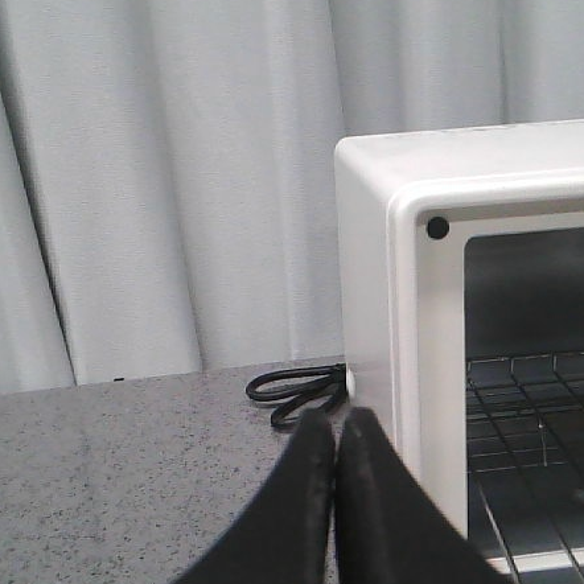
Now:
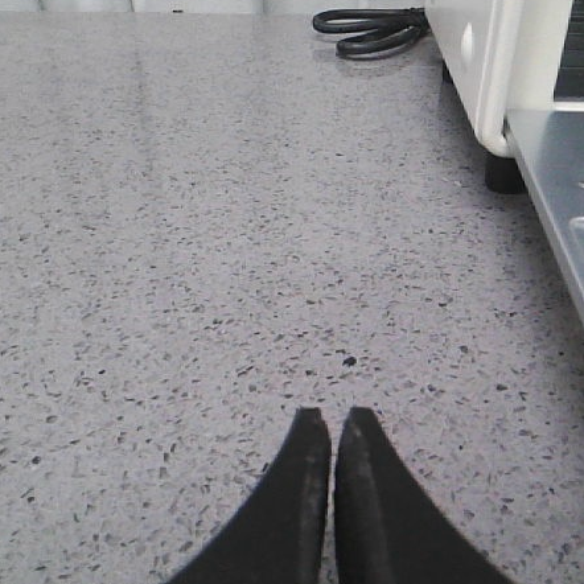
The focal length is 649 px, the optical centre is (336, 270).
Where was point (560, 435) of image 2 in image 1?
out of view
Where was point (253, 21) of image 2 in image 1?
[191, 381]
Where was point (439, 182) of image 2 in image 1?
out of view
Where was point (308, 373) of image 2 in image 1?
out of view
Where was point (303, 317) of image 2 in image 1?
out of view
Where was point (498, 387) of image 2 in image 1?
out of view
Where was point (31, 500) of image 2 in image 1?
out of view
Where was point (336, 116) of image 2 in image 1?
hidden
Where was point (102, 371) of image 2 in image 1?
out of view
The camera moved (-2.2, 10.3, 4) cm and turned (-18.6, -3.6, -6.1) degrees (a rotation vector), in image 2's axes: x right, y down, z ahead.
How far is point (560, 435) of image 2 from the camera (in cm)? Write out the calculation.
Same point in image 1: out of view, so can't triangulate
Depth by eye: about 17.2 cm
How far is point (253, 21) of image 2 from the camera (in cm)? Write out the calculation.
Same point in image 1: (191, 381)
Lens distortion: small
Without the rotation = (191, 381) rotated by (18.6, 3.6, 6.1) degrees = (234, 155)
Disparity in y = 155 - 21 = 134 px
Pixels from centre = 155 - 270 = -115 px
Depth = (focal length * move down - pixels from centre * move ahead) / disparity = (649 * 10.3 - (-115) * 4) / 134 = (6684.7 - (-460)) / 134 = 7144.7 / 134 = 53.3 cm
